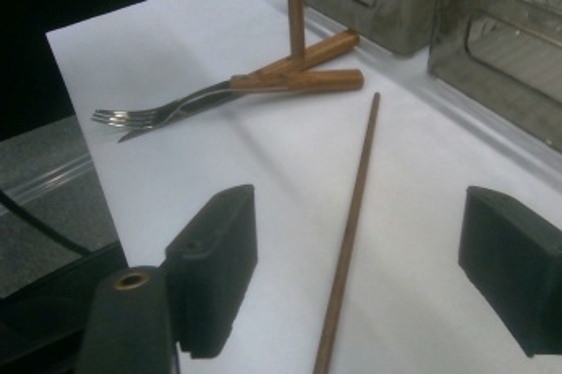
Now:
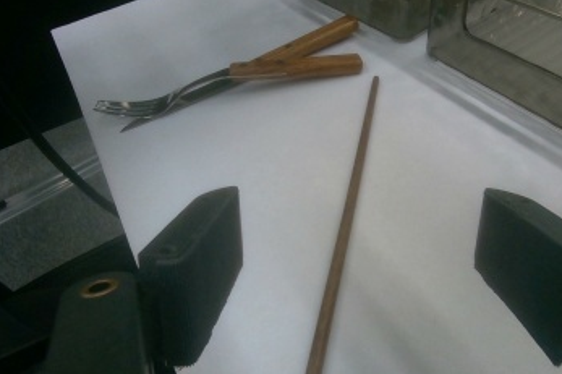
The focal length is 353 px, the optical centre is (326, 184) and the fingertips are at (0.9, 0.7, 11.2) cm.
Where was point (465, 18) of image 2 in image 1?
[467, 38]
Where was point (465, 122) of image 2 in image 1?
[465, 142]
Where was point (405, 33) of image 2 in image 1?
[406, 49]
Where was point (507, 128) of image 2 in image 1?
[507, 150]
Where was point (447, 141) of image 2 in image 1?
[448, 162]
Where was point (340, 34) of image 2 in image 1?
[342, 49]
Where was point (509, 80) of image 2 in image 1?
[508, 101]
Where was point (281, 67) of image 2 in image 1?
[282, 81]
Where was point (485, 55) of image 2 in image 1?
[484, 75]
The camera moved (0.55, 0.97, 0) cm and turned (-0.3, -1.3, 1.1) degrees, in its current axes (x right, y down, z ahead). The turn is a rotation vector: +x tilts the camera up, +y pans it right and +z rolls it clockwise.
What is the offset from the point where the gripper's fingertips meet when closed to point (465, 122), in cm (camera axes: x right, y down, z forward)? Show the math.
In image 1: (465, 142)
Lens distortion: small
With the camera's turn undone = (465, 142) rotated by (0.3, 1.3, -1.1) degrees = (474, 137)
Parallax in y = 137 − 122 = 15 px
Pixels from centre = 137 − 184 = -47 px
Depth = (focal length × move down − pixels from centre × move ahead) ÷ parallax = (353 × 0.97 − (-47) × 0) ÷ 15 = (342.41 − 0) ÷ 15 = 342.41 ÷ 15 = 22.8 cm
Right of the camera = (x − centre x) × depth ÷ focal length = (465 − 326) × 22.8 ÷ 353 = 9.0 cm
Down from the camera = (y − centre y) × depth ÷ focal length = (122 − 184) × 22.8 ÷ 353 = -4.0 cm
Offset = (right, down, depth) − fingertips = (9.0, -4.0, 22.8) − (0.9, 0.7, 11.2) = (8.1, -4.7, 11.6) cm
Would closing now pinch that exact spot? no
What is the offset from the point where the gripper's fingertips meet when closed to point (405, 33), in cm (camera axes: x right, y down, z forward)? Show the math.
In image 1: (406, 49)
Lens distortion: small
With the camera's turn undone = (406, 49) rotated by (0.3, 1.3, -1.1) degrees = (412, 45)
Parallax in y = 45 − 33 = 12 px
Pixels from centre = 45 − 184 = -139 px
Depth = (focal length × move down − pixels from centre × move ahead) ÷ parallax = (353 × 0.97 − (-139) × 0) ÷ 12 = (342.41 − 0) ÷ 12 = 342.41 ÷ 12 = 28.5 cm
Right of the camera = (x − centre x) × depth ÷ focal length = (405 − 326) × 28.5 ÷ 353 = 6.4 cm
Down from the camera = (y − centre y) × depth ÷ focal length = (33 − 184) × 28.5 ÷ 353 = -12.2 cm
Offset = (right, down, depth) − fingertips = (6.4, -12.2, 28.5) − (0.9, 0.7, 11.2) = (5.5, -12.9, 17.3) cm
Would closing now pinch that exact spot? no
